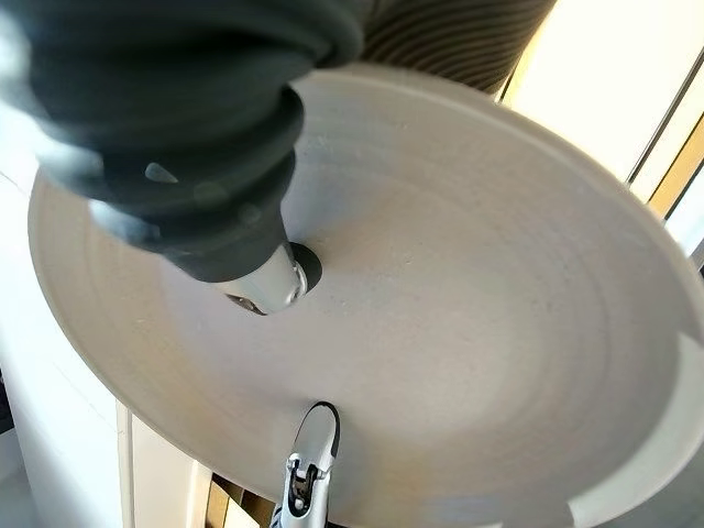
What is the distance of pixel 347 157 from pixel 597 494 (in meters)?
0.15

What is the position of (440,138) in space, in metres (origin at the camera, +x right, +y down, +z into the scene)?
(0.026, -0.035, 0.086)

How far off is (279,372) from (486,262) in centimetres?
11.2

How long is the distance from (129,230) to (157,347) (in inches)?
5.21

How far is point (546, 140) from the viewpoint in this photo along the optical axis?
0.08 m

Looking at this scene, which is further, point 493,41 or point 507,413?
point 507,413

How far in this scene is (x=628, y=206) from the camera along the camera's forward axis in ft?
0.26

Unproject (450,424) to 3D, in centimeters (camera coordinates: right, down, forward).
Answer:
(5.3, 6.6, 15.9)

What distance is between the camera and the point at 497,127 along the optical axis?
78mm

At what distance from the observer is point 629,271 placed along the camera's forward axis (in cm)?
9.2

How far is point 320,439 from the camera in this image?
139 millimetres

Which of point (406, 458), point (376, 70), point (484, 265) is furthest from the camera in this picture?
point (406, 458)

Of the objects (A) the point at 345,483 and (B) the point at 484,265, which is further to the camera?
(A) the point at 345,483

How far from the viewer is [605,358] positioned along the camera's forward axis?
0.373 ft

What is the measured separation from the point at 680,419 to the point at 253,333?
6.22 inches

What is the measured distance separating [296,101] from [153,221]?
1.35 inches

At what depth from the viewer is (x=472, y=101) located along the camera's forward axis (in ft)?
0.25

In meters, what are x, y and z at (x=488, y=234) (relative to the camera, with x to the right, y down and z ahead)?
(0.046, -0.014, 0.104)

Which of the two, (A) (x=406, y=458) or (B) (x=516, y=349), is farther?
(A) (x=406, y=458)

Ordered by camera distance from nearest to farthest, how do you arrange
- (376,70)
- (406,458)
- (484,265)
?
(376,70)
(484,265)
(406,458)

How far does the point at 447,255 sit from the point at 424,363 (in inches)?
2.15

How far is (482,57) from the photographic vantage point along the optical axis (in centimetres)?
8.4

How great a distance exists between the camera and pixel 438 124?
84 mm
